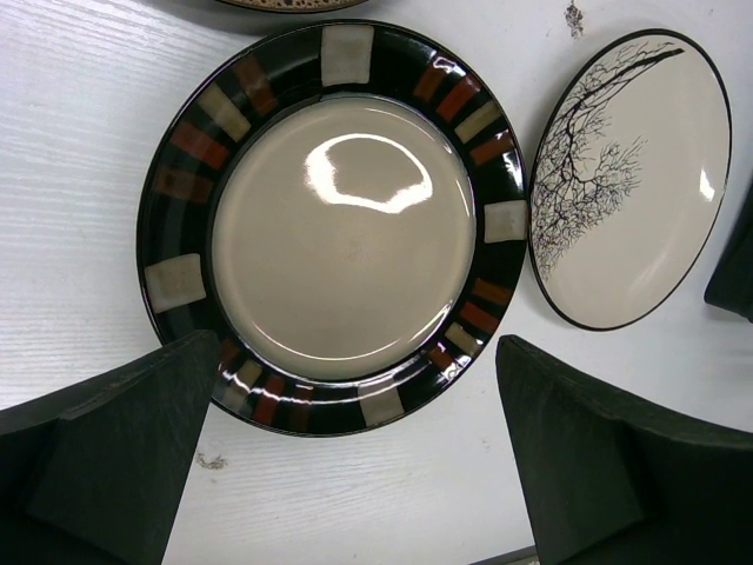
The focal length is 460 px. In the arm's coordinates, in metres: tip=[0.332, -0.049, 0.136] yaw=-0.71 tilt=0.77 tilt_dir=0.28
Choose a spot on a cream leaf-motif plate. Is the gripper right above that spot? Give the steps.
Cream leaf-motif plate: at (631, 170)
Spot straight below the gripper: (265, 273)
Gap right in the picture: about 0.276 m
Gap up in the picture: about 0.053 m
Picture right, in the arm's axes = (cos(yaw), sin(yaw)) = (cos(-0.71), sin(-0.71)) = (0.758, -0.652)
Picture up, in the arm's axes = (-sin(yaw), cos(yaw)) = (0.652, 0.758)
Move = gap right * picture right + gap up * picture up = 0.276 * (0.758, -0.652) + 0.053 * (0.652, 0.758) = (0.244, -0.140) m
New position = tip + move = (0.332, -0.049) + (0.244, -0.140) = (0.576, -0.189) m
Length of the move = sqrt(0.244^2 + (-0.140)^2) = 0.281 m
Lined up (within 0.02 m)? 0.281 >= 0.02, so no
